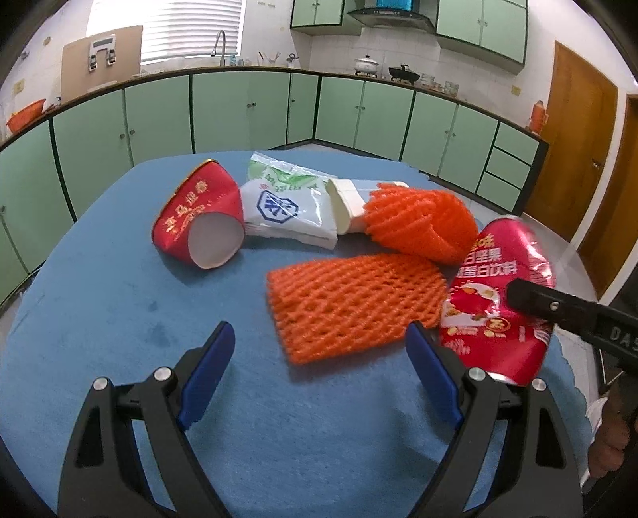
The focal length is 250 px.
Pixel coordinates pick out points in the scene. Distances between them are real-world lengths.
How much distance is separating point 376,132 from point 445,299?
7.144 feet

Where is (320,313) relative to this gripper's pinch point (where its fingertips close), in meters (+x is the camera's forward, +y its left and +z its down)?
(0.006, 0.000, -0.005)

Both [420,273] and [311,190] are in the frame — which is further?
[311,190]

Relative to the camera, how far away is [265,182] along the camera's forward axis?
21.7cm

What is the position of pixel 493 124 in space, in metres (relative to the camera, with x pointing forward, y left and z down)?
(1.314, -1.327, -1.053)

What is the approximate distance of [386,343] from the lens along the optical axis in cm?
14.7

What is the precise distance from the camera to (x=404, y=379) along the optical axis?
0.128 m

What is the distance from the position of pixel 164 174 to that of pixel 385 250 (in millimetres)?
351

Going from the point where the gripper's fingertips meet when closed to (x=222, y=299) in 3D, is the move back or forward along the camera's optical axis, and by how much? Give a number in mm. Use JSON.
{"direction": "forward", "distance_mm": 30}

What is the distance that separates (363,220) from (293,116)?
2.156m

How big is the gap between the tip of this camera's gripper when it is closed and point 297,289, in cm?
2.8

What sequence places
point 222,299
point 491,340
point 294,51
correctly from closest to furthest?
point 491,340
point 222,299
point 294,51

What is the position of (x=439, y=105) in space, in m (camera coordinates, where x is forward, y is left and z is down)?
(1.493, -0.941, -1.245)

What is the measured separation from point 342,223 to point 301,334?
0.345 ft

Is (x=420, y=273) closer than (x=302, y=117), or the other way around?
(x=420, y=273)

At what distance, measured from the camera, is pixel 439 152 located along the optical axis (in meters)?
1.723

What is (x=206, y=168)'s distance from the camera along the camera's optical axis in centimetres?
19.0

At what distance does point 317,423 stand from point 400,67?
2.426m

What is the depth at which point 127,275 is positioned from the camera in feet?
0.530

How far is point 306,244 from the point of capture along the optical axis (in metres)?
0.215

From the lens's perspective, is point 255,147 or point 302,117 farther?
point 302,117

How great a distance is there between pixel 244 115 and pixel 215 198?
5.567ft

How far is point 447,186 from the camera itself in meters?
1.837

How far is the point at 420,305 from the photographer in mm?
149

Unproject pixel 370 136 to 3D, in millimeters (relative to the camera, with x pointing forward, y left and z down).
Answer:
(1991, -442, -1136)

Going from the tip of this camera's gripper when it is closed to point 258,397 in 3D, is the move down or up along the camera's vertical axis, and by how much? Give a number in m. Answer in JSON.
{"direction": "down", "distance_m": 0.038}

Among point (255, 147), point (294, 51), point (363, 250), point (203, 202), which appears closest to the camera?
point (203, 202)
